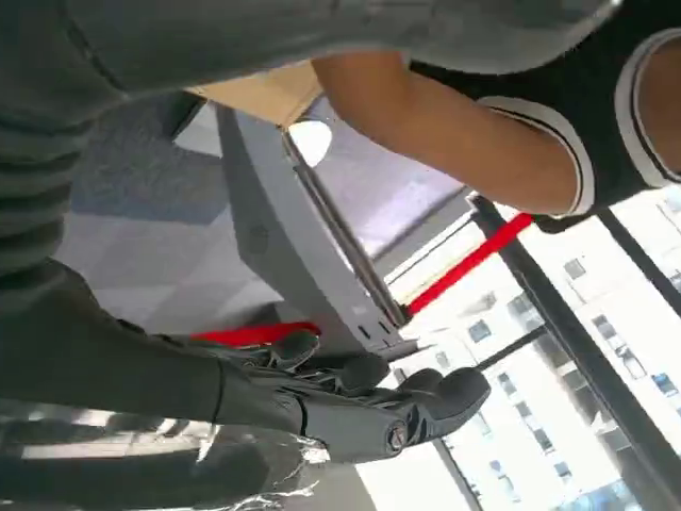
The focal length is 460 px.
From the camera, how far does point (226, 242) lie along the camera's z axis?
237.9cm

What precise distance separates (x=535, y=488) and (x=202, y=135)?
2.913 m

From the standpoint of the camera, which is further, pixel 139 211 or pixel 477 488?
pixel 477 488

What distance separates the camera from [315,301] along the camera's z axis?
123.9 centimetres

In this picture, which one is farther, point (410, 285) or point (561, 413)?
point (410, 285)

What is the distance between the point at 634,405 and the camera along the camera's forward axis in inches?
95.70

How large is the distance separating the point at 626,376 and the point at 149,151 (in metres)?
2.669

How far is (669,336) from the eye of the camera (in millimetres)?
2395

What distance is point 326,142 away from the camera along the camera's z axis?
1.993 m

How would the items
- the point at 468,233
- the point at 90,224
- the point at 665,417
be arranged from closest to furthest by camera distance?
the point at 90,224 → the point at 665,417 → the point at 468,233

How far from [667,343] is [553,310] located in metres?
0.614

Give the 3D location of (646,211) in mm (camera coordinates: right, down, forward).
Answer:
(1755, -254, 2516)

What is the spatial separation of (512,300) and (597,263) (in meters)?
0.622

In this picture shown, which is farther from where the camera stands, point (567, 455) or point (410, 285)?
point (410, 285)

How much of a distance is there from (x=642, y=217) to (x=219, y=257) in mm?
2380

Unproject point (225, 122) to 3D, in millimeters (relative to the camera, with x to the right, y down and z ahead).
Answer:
(-364, -422, 1493)

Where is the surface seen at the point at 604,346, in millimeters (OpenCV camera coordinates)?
(1556, 536, 2594)

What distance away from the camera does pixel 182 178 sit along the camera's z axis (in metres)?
1.811

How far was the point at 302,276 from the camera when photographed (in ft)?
4.145

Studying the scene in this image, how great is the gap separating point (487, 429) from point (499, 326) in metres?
0.728

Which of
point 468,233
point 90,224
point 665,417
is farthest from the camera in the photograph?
point 468,233

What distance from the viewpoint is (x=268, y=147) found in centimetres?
149.9

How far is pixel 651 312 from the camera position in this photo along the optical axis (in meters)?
2.463
